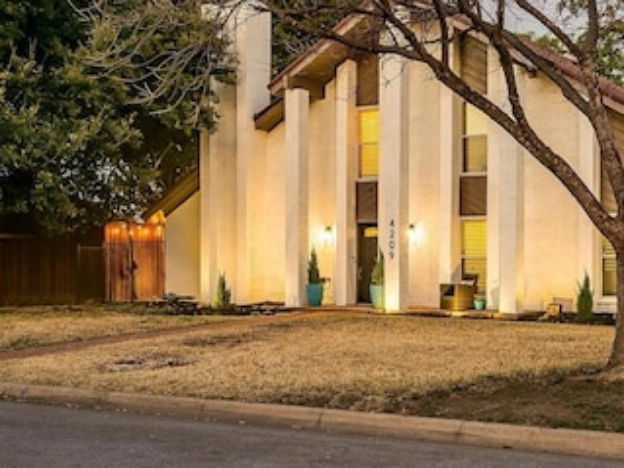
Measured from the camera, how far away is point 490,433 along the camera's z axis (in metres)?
9.15

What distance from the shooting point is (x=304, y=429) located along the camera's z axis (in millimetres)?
9970

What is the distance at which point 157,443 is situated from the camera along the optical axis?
9109 millimetres

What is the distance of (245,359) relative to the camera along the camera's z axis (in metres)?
14.7

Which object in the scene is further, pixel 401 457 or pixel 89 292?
pixel 89 292

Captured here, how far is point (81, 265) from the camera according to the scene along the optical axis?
102 feet

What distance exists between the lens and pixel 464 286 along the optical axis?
72.3 feet

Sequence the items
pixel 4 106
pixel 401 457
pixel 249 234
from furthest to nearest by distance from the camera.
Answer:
pixel 249 234, pixel 4 106, pixel 401 457

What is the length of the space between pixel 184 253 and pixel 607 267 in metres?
12.7

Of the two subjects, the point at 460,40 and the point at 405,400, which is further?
the point at 460,40

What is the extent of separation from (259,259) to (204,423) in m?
15.8

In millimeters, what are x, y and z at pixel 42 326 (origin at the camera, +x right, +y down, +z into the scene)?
(-5528, 1875, 21213)

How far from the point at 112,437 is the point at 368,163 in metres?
16.3

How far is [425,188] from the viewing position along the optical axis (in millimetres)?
23413

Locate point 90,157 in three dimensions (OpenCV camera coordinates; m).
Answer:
(-5.39, -1.90, 24.85)

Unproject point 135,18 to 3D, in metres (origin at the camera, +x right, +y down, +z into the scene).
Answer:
(-2.01, -2.48, 11.45)

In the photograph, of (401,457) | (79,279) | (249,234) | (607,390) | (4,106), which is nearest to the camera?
(401,457)

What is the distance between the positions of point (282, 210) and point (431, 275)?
469 centimetres

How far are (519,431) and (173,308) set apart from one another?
1720cm

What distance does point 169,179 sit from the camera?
130ft

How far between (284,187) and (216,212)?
1920mm

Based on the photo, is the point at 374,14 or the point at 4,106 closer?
the point at 374,14

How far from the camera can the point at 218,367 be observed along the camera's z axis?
45.5 feet
